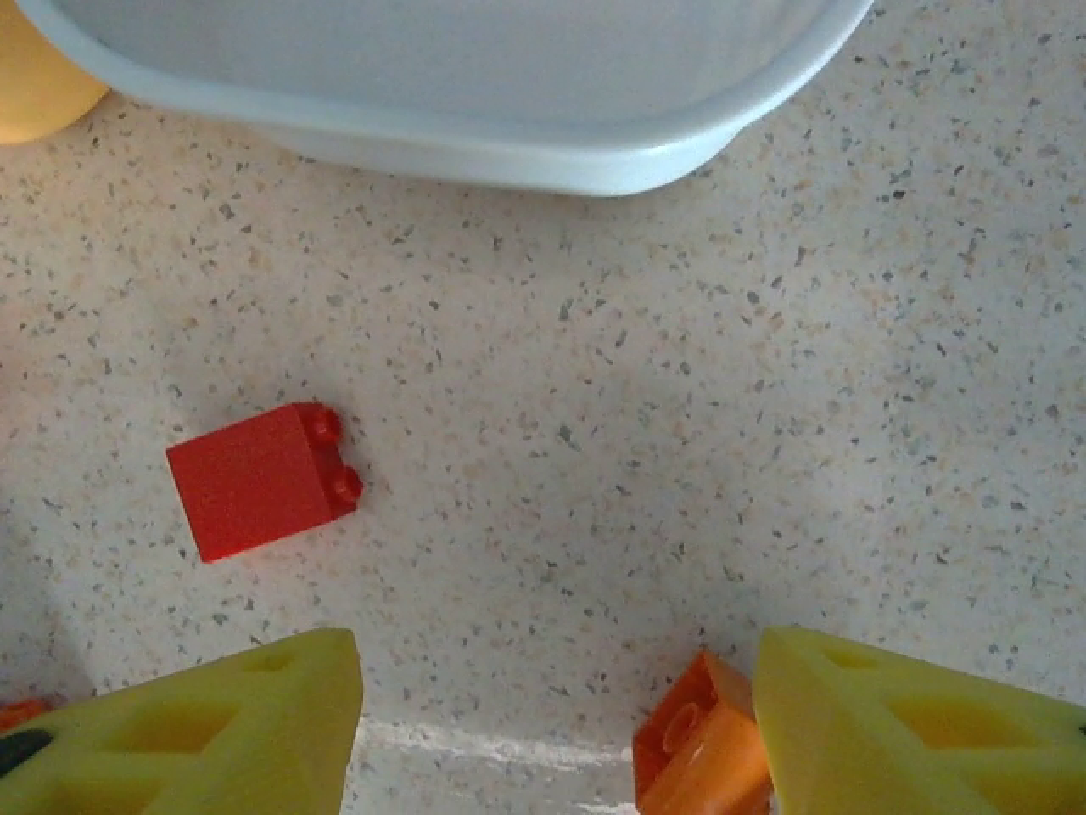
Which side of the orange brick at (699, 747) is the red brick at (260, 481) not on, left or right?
right
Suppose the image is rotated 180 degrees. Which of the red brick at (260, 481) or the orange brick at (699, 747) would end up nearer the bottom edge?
the red brick
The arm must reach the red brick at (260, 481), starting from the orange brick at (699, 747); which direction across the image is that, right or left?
left
